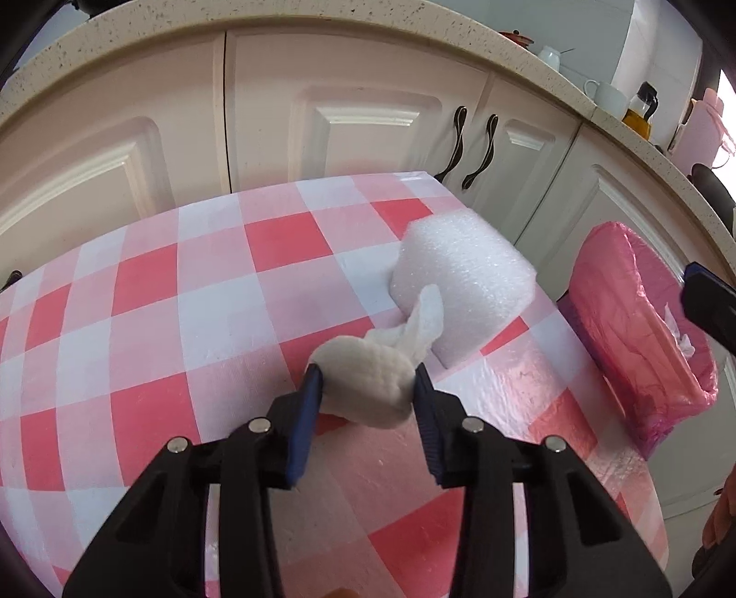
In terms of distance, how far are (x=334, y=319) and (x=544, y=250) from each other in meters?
0.581

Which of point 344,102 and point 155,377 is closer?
point 155,377

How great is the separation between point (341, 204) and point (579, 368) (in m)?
0.250

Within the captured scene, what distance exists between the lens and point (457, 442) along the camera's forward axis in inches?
2.90

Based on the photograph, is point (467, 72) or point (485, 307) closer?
point (485, 307)

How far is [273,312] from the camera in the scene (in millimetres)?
164

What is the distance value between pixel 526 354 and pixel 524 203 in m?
0.463

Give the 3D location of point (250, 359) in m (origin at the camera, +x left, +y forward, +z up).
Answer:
(0.063, 0.144, -0.031)

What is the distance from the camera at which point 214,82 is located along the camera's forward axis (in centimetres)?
15.1

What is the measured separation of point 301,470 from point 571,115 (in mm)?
602

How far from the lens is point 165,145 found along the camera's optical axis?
171 millimetres

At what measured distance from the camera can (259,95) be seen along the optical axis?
182 millimetres

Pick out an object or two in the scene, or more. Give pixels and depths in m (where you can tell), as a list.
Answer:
- bin [635,322]
- white foam block [460,285]: 0.125 m
- red-and-white checked table [138,299]: 0.148 m
- crumpled white tissue [368,391]: 0.106 m

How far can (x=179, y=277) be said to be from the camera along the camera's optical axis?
0.543ft

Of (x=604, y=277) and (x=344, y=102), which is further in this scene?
(x=344, y=102)

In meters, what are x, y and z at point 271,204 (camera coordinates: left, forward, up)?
(0.082, 0.226, 0.086)

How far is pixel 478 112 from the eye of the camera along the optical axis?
28.4 centimetres

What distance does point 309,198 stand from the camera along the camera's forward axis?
239 mm
